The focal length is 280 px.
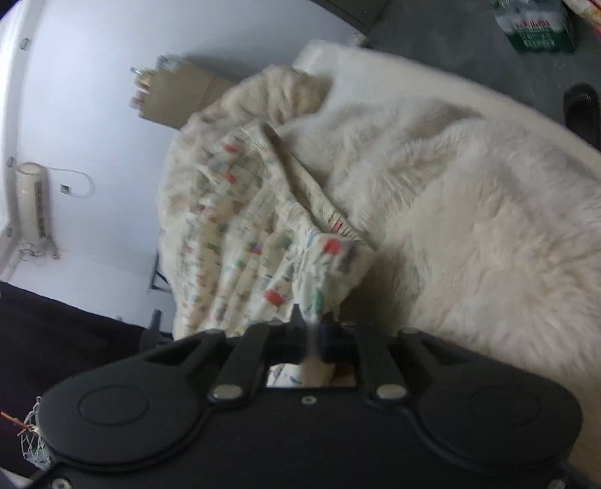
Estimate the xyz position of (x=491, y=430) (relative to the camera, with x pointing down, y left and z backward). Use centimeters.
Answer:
(3.7, -3.6, -3.8)

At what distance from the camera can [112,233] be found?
2.078m

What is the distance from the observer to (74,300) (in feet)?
5.894

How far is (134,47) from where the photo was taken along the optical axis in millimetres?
1144

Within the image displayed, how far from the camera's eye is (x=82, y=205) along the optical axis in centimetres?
180.6

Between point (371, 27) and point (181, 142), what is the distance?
1.530 m

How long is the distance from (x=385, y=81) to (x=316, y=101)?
0.226m

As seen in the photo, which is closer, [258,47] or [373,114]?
[373,114]

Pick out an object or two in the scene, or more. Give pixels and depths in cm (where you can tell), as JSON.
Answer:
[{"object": "green bottle pack", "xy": [537, 26]}, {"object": "fluffy blanket", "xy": [488, 210]}, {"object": "printed garment", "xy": [240, 233], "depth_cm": 30.9}]

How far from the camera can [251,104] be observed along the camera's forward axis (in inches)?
24.53

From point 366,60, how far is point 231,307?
55.8cm

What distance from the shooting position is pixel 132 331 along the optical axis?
185.2 cm

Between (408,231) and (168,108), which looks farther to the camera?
(168,108)

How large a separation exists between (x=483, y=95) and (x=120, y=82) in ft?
6.556

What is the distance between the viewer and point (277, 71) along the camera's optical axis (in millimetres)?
608

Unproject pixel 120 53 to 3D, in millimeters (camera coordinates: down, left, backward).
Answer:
(-1233, 1217, -1134)

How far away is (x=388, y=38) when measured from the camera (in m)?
1.211

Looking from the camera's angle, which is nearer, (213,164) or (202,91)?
(213,164)
